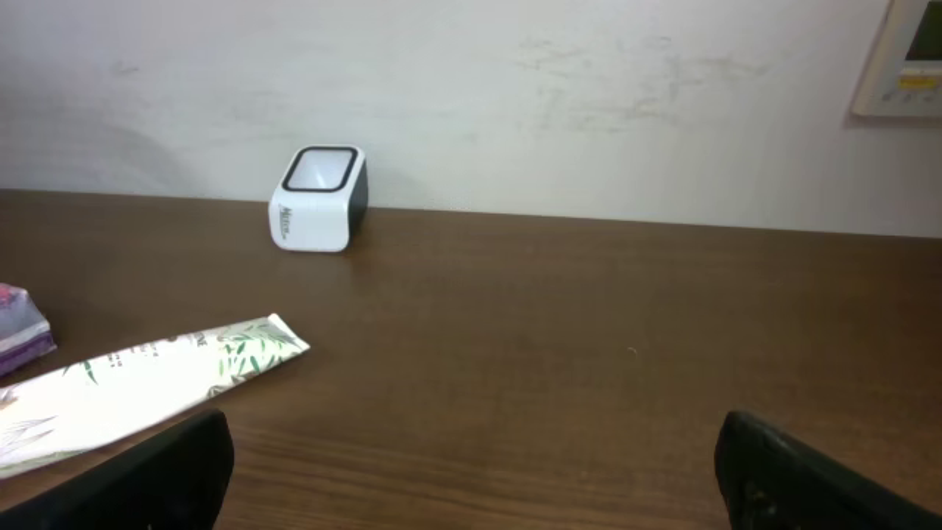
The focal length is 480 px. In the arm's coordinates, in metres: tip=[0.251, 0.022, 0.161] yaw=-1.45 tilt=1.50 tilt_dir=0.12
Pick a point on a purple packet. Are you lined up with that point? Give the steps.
Purple packet: at (27, 343)
Where the gripper would land, going straight down: below the image
Gap right in the image ≈ -0.341 m
Gap up in the image ≈ 0.223 m
Image right, in the arm's axes = (cos(yaw), sin(yaw)) = (cos(-1.45), sin(-1.45)) = (0.121, -0.993)
Image up, in the arm's axes = (-sin(yaw), cos(yaw)) = (0.993, 0.121)
Move = gap right × image right + gap up × image up = -0.341 × (0.121, -0.993) + 0.223 × (0.993, 0.121) = (0.180, 0.366) m
Target = tip + move = (0.251, 0.022) + (0.180, 0.366) = (0.431, 0.388) m
Length of the move = √(0.180² + 0.366²) = 0.408 m
Lined up (within 0.02 m)? 0.408 ≥ 0.02, so no
